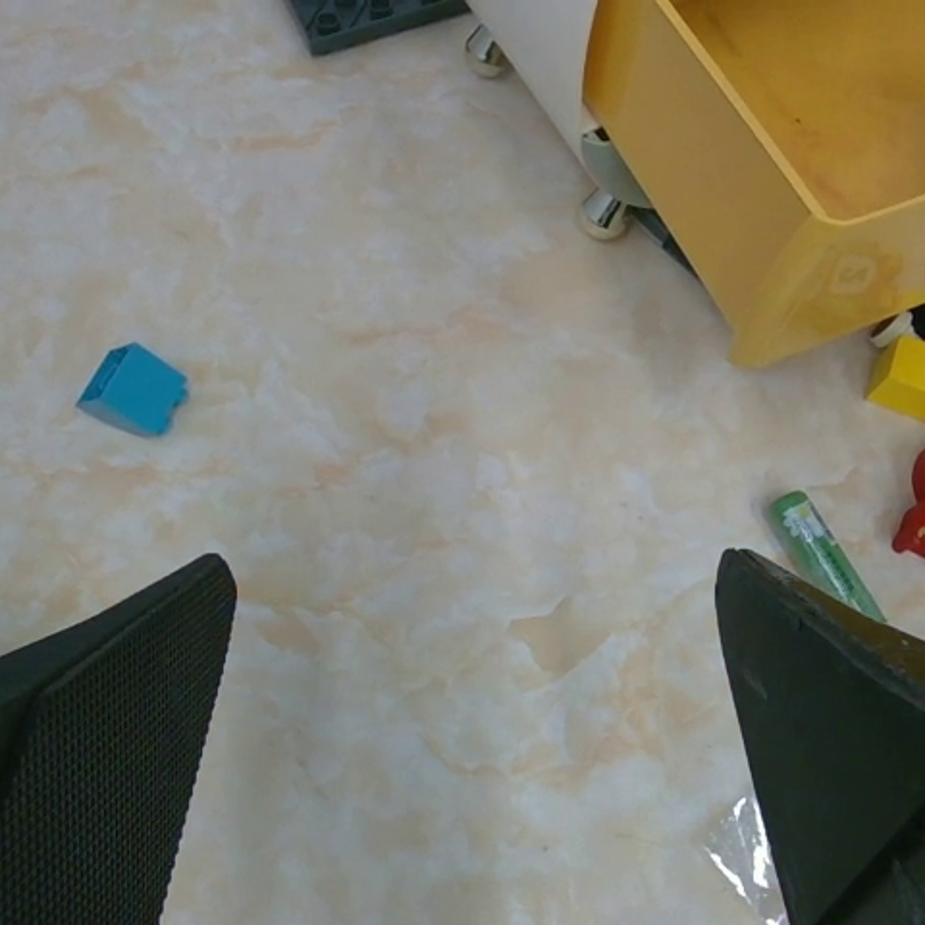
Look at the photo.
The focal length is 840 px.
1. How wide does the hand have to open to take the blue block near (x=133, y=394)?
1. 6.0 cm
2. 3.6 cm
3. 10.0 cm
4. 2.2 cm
2. 3.6 cm
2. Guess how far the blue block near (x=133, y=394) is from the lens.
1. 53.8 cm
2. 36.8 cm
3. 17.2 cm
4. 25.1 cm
2. 36.8 cm
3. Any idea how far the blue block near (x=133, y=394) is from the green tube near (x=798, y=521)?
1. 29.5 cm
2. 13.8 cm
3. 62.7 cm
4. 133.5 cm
1. 29.5 cm
